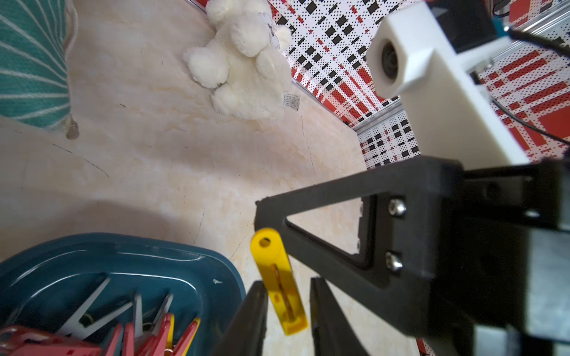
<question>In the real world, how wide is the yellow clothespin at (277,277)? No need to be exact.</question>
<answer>~12 millimetres</answer>
